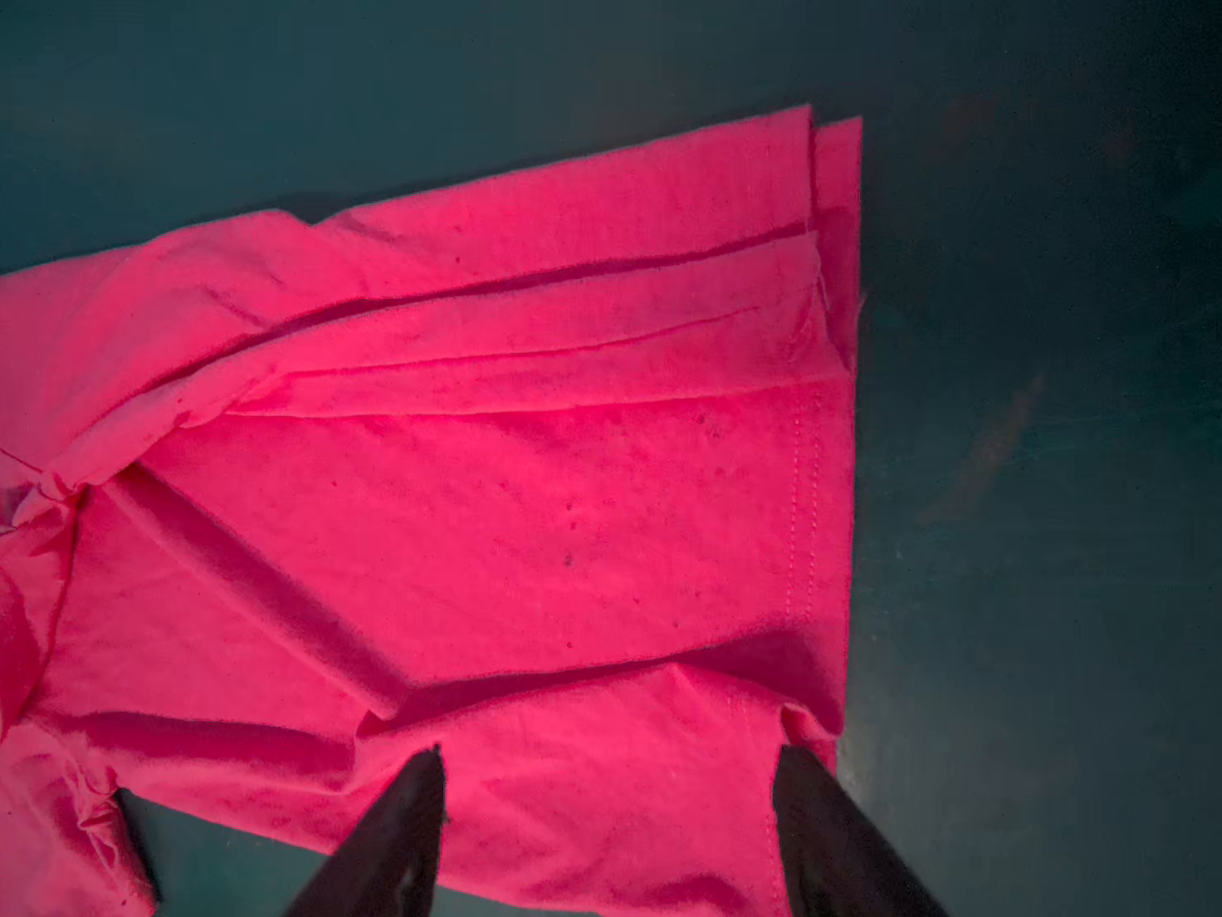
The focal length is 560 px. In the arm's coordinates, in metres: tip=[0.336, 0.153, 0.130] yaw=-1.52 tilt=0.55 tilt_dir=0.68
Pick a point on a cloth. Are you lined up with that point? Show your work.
Cloth: pixel (289, 500)
Spot straight below the gripper: (695, 613)
Error right in the image ≈ -0.188 m
Error up in the image ≈ 0.035 m
Image right, in the arm's axes = (cos(yaw), sin(yaw)) = (cos(-1.52), sin(-1.52)) = (0.051, -0.999)
Image up, in the arm's axes = (-sin(yaw), cos(yaw)) = (0.999, 0.051)
Move = error right × image right + error up × image up = -0.188 × (0.051, -0.999) + 0.035 × (0.999, 0.051) = (0.025, 0.190) m
Goal = tip + move = (0.336, 0.153) + (0.025, 0.190) = (0.361, 0.343) m
Distance to move = √(0.025² + 0.190²) = 0.192 m
Lined up (within 0.02 m)? 0.192 ≥ 0.02, so no
